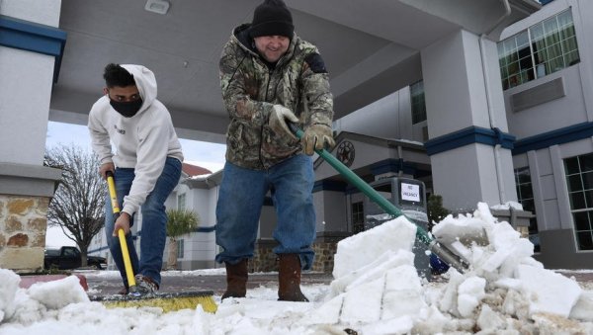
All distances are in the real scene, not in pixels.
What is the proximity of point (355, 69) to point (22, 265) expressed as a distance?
677 centimetres

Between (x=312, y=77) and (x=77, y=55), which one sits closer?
(x=312, y=77)

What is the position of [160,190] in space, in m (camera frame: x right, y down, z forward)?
(-0.85, 0.14, 2.68)

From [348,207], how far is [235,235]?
8.62m

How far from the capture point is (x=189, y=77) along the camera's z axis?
8711mm

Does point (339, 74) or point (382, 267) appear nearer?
point (382, 267)

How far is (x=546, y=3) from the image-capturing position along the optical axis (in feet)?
26.0

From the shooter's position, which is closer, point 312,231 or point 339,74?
point 312,231

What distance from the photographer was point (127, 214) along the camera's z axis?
2385mm

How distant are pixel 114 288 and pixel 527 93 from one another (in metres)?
7.56

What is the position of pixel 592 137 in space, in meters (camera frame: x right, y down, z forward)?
(4.87, -0.49, 7.05)

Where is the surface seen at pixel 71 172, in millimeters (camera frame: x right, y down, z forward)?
(-10960, 241, 20906)

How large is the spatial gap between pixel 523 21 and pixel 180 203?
17189 millimetres

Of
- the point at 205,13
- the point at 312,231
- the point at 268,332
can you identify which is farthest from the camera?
the point at 205,13

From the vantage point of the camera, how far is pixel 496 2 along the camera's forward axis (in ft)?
21.7

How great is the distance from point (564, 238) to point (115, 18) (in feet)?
26.8

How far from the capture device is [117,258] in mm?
2750

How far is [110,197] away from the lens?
2.69 m

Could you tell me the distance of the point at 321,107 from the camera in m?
2.50

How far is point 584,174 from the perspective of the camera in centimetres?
720

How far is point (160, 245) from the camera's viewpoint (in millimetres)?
2609

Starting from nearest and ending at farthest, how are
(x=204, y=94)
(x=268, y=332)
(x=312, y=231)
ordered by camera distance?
(x=268, y=332) < (x=312, y=231) < (x=204, y=94)

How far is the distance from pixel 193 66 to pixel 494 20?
5.36m
